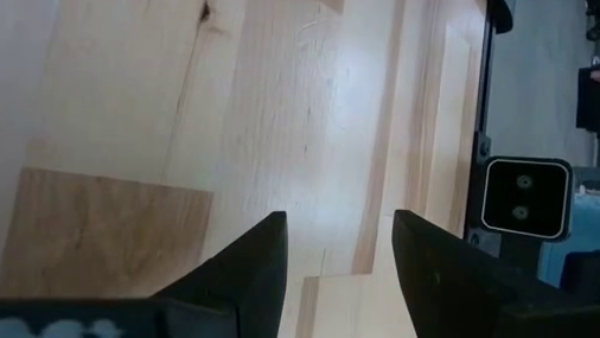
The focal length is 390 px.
I need to know: is the spot at <275, 84> nearer the camera than the spot at <557, 295> is?
A. Yes
B. No
B
Tell me if the spot at <428, 208> is nearer to the camera than 9.5 cm.
A. Yes
B. No
B
What distance separates the spot at <428, 208> from the spot at <557, 295>?
A. 1.7 cm
B. 3.6 cm
C. 15.0 cm
D. 7.3 cm
C
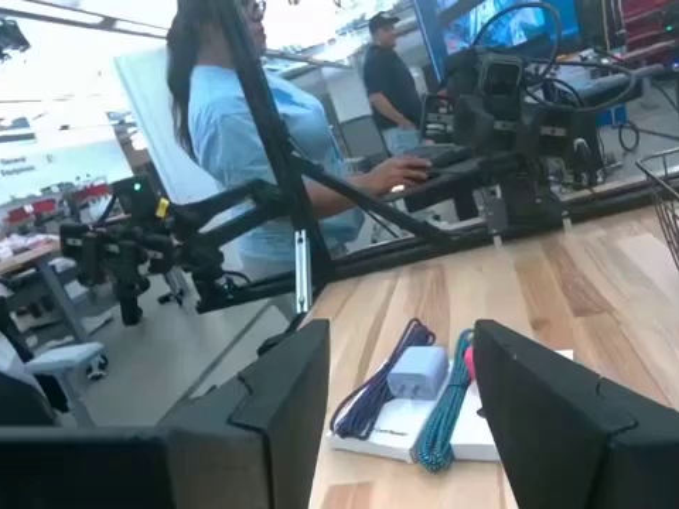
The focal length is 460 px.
I need to know: is the spot at <590, 468> nearer the camera than the spot at <508, 166> is?
A. Yes
B. No
A
Tell me if the spot at <505, 301> is nearer to the camera than 30 cm.
A. Yes
B. No
B
What distance separates the spot at <508, 166> from the spot at <334, 38>?
A. 215.8 cm
B. 403.4 cm
B
